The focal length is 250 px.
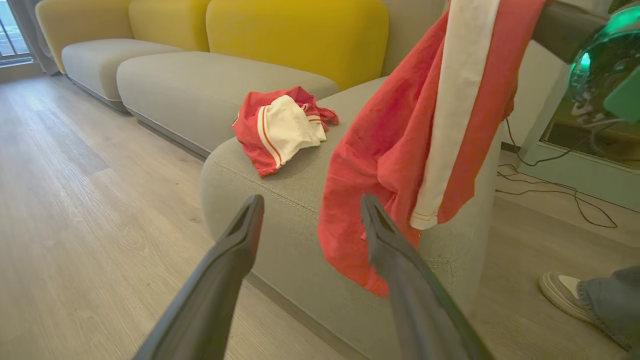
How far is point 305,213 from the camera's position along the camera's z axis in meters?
0.397

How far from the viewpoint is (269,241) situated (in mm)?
447

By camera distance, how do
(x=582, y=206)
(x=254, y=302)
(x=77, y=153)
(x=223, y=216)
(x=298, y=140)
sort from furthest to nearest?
(x=77, y=153) > (x=582, y=206) > (x=254, y=302) > (x=223, y=216) > (x=298, y=140)

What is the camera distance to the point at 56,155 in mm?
1120

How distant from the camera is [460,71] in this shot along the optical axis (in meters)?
0.154

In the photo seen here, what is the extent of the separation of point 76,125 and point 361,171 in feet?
6.227

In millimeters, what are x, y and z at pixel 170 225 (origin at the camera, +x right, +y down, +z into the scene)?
(-482, 177, 794)

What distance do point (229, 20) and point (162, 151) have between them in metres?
0.904

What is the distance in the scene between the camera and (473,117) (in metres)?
0.171

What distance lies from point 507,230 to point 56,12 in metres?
3.299

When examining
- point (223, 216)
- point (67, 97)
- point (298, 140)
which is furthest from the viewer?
point (67, 97)

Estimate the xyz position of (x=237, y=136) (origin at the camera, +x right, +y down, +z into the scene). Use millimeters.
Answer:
(-156, -70, 478)

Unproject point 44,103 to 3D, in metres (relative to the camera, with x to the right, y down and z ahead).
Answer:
(-2.017, -0.509, 1.702)

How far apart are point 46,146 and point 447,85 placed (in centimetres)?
180.9

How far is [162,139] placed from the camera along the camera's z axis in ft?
4.225

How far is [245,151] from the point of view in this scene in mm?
473

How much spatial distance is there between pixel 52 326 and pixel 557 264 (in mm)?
1391

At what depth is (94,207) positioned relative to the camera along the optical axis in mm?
846

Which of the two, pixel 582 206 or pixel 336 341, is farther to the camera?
pixel 582 206

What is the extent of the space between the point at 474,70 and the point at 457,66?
0.011 metres

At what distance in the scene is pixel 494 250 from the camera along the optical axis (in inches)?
30.62

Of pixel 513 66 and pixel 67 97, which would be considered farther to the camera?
pixel 67 97

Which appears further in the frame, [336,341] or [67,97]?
[67,97]
